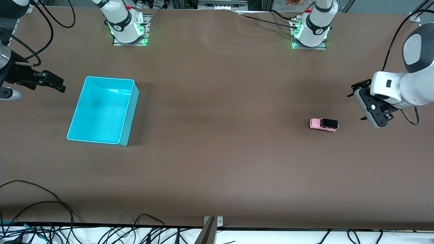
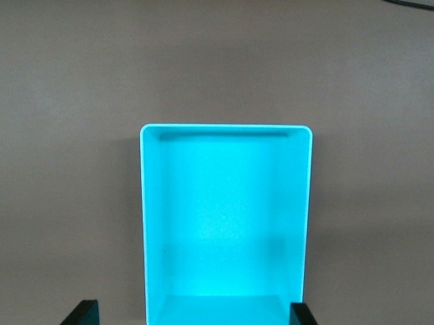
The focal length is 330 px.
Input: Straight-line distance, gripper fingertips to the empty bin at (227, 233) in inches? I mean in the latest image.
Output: 16.0 inches
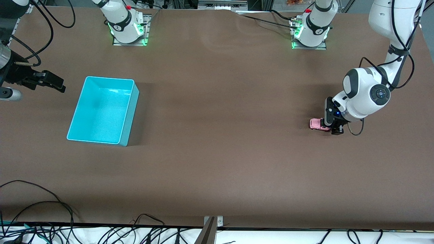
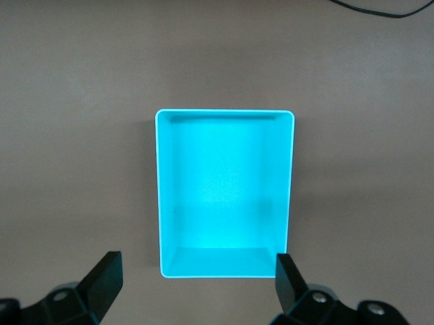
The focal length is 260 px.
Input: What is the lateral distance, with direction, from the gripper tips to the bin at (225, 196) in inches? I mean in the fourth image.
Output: right by 1.2 inches
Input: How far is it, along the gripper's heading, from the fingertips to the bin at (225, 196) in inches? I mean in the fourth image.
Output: 15.7 inches
